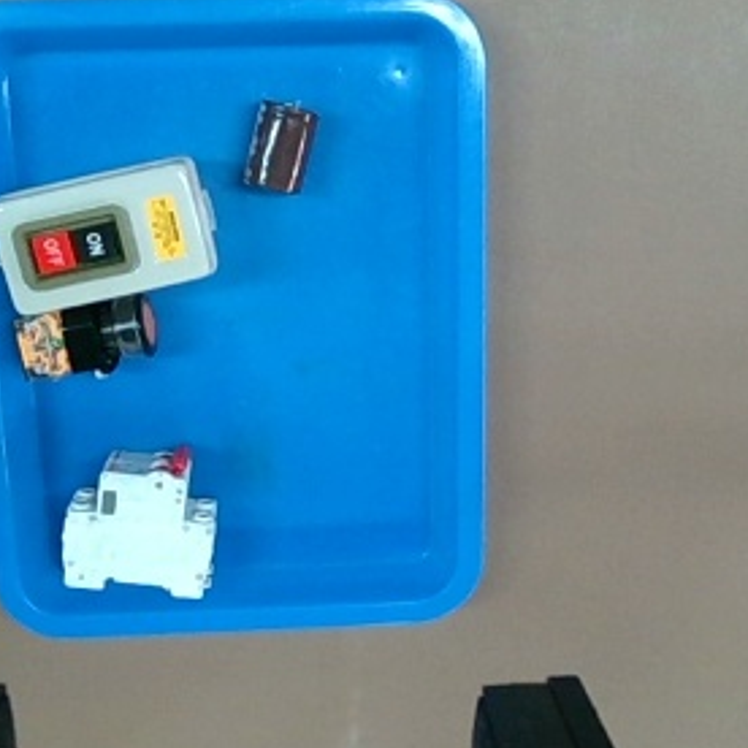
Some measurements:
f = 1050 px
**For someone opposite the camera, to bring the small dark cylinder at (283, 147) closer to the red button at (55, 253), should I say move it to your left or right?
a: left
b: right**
b: right

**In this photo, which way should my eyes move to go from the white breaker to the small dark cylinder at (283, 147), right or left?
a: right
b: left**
a: right

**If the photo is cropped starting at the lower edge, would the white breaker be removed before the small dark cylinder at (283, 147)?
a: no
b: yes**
b: yes

